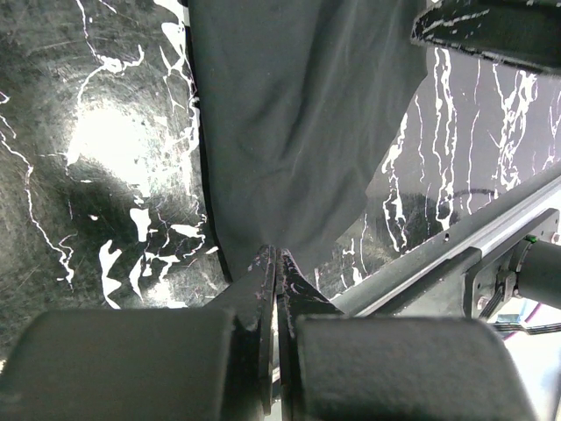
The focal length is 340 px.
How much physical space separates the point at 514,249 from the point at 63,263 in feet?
1.28

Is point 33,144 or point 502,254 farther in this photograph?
point 502,254

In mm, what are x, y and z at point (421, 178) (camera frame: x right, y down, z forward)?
(101, -26, 247)

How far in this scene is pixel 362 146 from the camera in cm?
20.6

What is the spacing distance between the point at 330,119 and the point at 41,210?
0.460 ft

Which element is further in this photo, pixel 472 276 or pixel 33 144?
pixel 472 276

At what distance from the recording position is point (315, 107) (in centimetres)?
17.9

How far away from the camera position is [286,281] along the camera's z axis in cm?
10.3

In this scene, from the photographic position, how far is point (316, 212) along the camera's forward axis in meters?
0.20

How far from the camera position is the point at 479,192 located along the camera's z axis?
302 millimetres

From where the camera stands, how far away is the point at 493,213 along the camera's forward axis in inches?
14.37

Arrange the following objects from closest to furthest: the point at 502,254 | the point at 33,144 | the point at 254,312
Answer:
the point at 254,312
the point at 33,144
the point at 502,254

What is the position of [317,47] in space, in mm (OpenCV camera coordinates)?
(18, -85, 173)

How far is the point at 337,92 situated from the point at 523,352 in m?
0.46

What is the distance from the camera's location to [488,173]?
0.30 metres

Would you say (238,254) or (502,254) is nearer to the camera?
(238,254)

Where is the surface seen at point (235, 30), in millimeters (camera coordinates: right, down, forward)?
(-20, -80, 147)

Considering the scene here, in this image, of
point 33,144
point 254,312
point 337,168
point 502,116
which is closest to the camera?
point 254,312

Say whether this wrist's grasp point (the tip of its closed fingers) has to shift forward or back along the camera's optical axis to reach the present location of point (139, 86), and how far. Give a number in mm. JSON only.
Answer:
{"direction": "back", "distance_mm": 19}

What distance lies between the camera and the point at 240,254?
0.559 feet

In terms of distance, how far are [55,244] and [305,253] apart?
0.12m

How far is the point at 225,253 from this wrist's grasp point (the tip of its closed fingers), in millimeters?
30

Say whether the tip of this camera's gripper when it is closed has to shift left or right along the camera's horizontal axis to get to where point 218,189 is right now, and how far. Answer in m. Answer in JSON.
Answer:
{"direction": "left", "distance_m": 0.027}

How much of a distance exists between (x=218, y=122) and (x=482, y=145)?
0.796 ft

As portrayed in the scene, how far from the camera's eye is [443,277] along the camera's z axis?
0.29 meters

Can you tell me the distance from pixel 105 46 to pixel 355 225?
0.16 meters

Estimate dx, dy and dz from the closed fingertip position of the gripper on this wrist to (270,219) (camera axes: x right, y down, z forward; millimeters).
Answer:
(-4, -16, 27)
